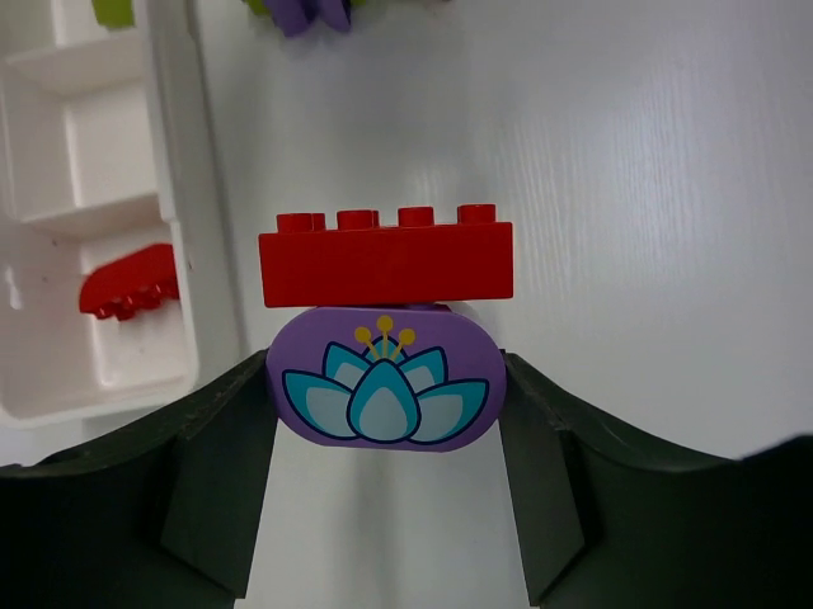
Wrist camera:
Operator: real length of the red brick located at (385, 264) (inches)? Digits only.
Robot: 2.4
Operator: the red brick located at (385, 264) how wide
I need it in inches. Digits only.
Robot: 0.8
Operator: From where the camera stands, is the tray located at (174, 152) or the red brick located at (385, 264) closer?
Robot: red brick
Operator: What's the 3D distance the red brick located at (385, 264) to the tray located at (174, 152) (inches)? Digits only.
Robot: 6.4
